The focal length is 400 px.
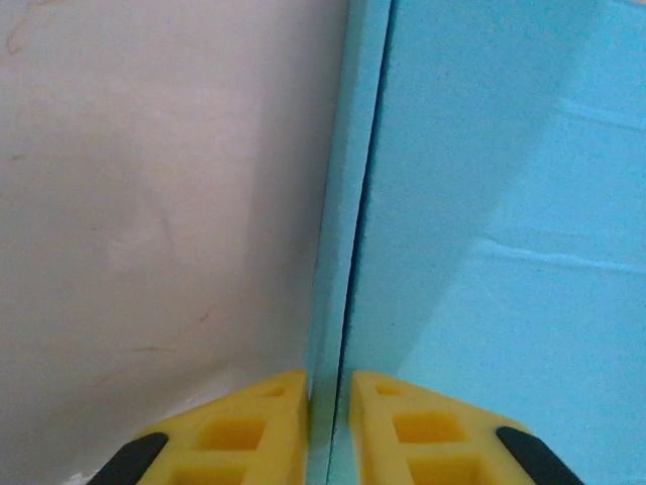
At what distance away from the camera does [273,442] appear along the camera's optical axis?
6.1 centimetres

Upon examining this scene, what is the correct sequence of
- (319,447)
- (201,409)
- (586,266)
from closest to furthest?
1. (201,409)
2. (319,447)
3. (586,266)

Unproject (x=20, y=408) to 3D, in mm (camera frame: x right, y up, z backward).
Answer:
(-59, -32, -76)

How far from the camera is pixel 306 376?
0.089 m

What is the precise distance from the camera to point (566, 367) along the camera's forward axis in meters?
0.123

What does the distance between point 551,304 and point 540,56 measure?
0.224 feet

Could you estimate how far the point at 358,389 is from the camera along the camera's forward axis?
0.080 metres

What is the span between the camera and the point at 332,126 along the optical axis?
106 mm

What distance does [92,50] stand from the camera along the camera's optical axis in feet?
0.247

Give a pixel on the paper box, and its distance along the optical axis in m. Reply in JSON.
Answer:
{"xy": [485, 202], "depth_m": 0.101}

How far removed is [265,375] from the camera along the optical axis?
10.5 cm

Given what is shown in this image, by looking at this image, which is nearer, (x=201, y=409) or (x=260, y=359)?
(x=201, y=409)

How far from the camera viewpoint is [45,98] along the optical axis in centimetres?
7.2

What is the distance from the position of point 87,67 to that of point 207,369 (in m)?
0.070

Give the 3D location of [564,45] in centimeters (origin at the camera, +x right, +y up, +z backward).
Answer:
(6.2, 5.0, -10.0)

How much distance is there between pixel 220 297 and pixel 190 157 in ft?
0.109

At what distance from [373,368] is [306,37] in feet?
0.276

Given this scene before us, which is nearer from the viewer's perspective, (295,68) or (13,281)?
(13,281)
